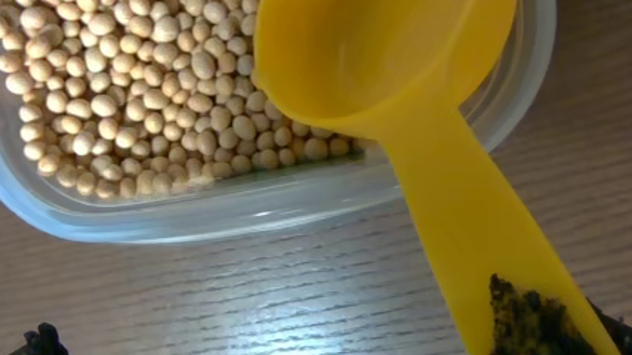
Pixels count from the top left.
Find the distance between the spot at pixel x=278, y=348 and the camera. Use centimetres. 20.4 cm.
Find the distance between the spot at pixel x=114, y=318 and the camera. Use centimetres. 21.3 cm.
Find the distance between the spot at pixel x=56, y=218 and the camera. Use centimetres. 13.2 cm.
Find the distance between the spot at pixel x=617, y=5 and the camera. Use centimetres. 17.5 cm.
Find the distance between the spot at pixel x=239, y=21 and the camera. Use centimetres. 14.9 cm.
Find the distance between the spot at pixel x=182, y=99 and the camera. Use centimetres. 15.2 cm.
